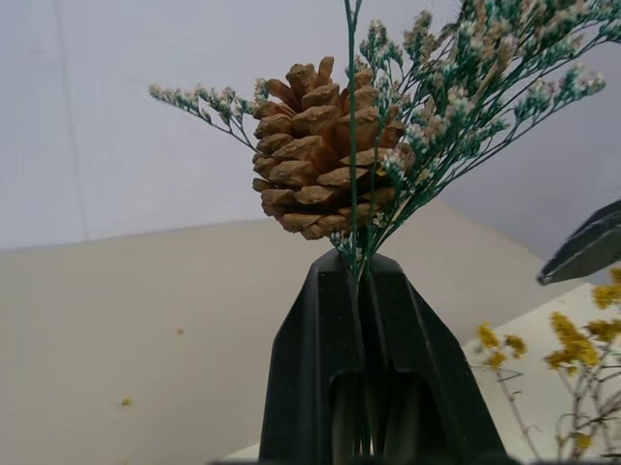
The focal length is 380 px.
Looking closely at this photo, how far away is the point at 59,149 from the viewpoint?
47.1 centimetres

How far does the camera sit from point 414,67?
0.097 meters

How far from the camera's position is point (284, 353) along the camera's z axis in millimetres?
67

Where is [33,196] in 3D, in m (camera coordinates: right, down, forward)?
(-0.354, -0.049, 0.479)

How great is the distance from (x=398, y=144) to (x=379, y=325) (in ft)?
0.136

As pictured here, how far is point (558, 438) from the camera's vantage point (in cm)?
37.6

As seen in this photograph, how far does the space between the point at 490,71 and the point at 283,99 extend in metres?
0.054

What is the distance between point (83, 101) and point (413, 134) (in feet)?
1.656

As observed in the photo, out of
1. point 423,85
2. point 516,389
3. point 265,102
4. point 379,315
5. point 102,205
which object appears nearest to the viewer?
point 379,315

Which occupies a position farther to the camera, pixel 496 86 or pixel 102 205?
pixel 102 205

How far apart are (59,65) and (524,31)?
0.506 metres

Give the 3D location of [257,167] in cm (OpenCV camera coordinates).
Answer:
(-1.4, -1.8, 10.2)

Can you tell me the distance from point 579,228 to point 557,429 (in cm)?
34.0

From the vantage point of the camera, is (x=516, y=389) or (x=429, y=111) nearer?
(x=429, y=111)

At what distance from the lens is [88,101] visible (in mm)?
463

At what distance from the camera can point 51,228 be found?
508 mm

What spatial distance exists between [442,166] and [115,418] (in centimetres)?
36.9

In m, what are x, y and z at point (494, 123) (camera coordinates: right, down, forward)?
(0.043, -0.026, 0.089)

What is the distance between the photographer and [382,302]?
2.88 inches

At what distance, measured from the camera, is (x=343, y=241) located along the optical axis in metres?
0.088

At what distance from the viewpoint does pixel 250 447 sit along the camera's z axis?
333 mm

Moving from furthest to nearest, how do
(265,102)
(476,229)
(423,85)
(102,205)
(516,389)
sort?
1. (476,229)
2. (102,205)
3. (516,389)
4. (265,102)
5. (423,85)
